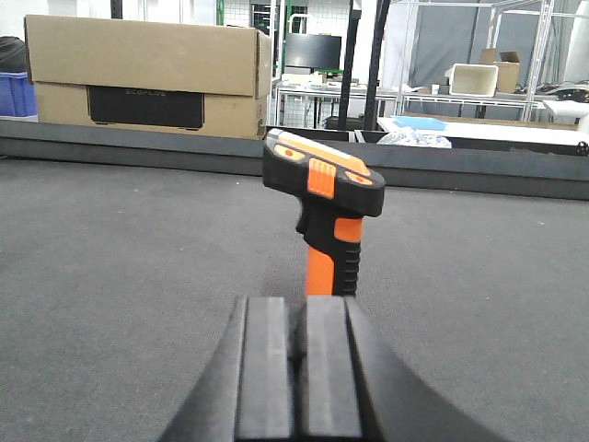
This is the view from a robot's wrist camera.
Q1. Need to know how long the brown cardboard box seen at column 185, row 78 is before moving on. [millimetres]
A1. Roughly 489 mm

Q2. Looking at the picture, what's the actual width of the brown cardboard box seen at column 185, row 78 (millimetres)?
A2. Roughly 212 mm

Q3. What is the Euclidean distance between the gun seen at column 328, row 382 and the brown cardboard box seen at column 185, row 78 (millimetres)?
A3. Roughly 919 mm

